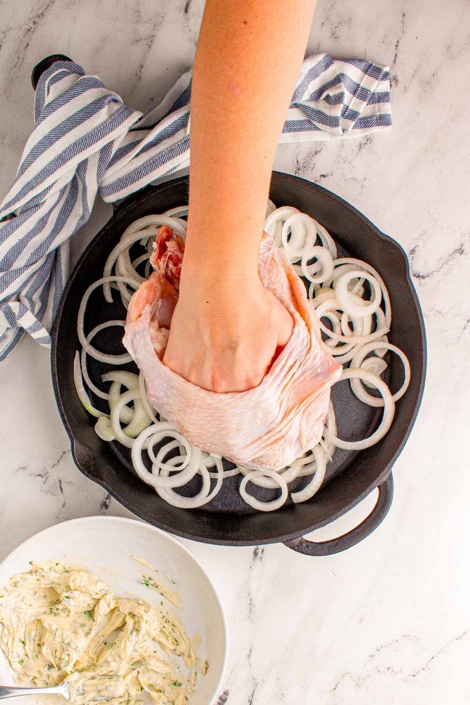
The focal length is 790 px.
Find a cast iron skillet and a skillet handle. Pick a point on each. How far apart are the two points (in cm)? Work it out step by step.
Cast iron skillet: pixel (347, 409), depth ≈ 69.4 cm
Skillet handle: pixel (353, 533), depth ≈ 67.4 cm
Difference across the image ≈ 10.5 cm
Depth difference = 69.4 - 67.4 = 2.0 cm
Distance = sqrt(difference across the image^2 + depth difference^2) = sqrt(10.5^2 + 2.0^2) = 10.7 cm
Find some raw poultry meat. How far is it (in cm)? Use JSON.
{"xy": [248, 412], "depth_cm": 58.7}
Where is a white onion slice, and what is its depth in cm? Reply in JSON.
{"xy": [81, 319], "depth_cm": 67.3}
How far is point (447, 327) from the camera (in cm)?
71.2
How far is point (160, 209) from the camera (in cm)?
68.6
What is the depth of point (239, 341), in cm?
56.2
